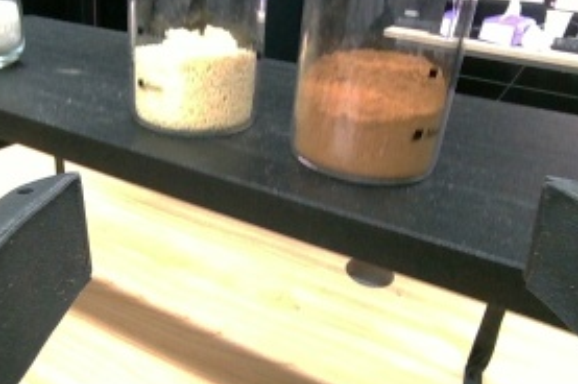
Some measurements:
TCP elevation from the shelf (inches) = 0.8
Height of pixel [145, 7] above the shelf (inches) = 2.0
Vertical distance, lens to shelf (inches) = 2.7
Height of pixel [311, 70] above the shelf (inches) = 1.4
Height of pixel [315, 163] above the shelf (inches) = 0.0
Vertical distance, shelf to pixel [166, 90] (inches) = 0.7
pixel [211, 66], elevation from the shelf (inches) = 1.2
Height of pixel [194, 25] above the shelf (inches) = 1.8
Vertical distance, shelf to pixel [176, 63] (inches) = 1.2
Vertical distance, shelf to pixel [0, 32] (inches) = 0.9
